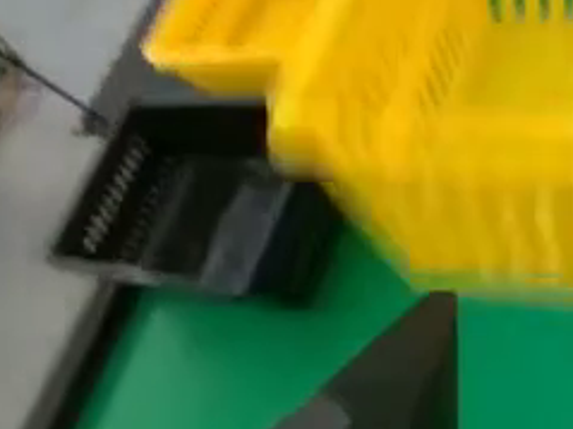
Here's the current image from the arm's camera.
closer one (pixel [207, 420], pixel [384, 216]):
pixel [384, 216]
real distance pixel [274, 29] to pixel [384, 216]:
39.8 centimeters
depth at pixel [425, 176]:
13.7 centimeters
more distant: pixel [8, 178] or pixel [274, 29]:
pixel [8, 178]
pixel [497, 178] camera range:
13.0 centimeters
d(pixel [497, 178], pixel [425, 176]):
1.3 centimeters
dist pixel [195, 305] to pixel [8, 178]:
216.4 centimeters
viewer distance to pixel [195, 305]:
46.4 centimeters
